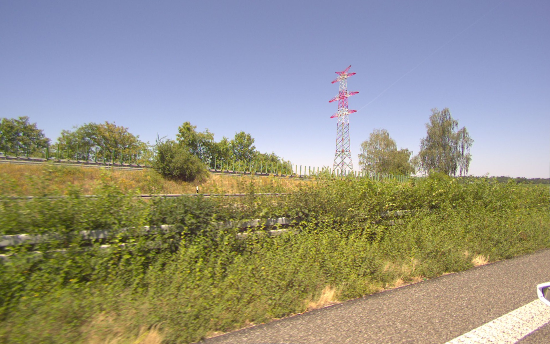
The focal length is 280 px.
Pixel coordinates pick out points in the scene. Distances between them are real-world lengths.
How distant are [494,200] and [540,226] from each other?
4.08 feet

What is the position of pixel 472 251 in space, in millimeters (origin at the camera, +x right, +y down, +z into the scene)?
(3699, 1406, 5342)

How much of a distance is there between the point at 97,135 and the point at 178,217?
34.7 metres

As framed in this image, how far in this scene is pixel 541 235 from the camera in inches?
259

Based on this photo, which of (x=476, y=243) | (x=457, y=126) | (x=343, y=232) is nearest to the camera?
(x=343, y=232)

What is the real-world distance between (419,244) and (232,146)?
37.2 metres

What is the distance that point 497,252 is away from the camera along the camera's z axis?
5450 millimetres

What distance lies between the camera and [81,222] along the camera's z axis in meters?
3.31

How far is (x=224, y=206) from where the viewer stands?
4.47 m

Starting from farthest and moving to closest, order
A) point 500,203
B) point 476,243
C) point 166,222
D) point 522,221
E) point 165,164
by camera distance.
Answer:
point 165,164, point 500,203, point 522,221, point 476,243, point 166,222

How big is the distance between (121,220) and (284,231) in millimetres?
2092

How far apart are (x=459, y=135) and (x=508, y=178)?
48542mm

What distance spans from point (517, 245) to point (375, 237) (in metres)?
3.14

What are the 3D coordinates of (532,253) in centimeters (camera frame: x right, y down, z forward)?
(501, 150, 555)

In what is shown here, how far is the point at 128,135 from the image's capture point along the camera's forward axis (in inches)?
1335

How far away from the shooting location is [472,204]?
21.7 feet

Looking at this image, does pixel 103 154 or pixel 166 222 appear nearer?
pixel 166 222

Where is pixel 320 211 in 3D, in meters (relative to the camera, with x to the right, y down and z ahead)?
(0.76, 0.64, 4.99)

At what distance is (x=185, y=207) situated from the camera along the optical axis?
3.93 metres

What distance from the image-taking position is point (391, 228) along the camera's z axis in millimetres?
5267

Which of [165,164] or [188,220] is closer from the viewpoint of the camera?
[188,220]

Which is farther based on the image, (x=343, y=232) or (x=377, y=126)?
(x=377, y=126)

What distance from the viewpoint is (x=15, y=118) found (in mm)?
28525
